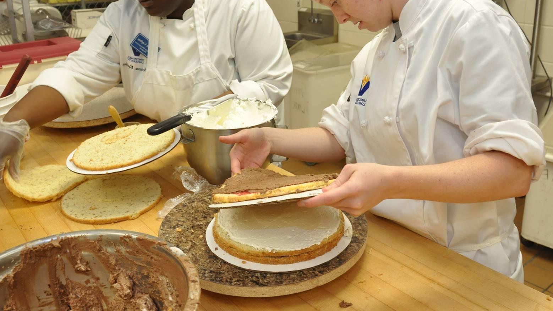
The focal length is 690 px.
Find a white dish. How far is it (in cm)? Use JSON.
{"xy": [279, 267], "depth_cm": 129.3}
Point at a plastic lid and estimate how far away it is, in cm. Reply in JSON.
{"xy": [21, 50], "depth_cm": 244.9}
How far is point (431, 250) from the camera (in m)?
1.41
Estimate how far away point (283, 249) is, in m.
1.30
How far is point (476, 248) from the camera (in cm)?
151.0
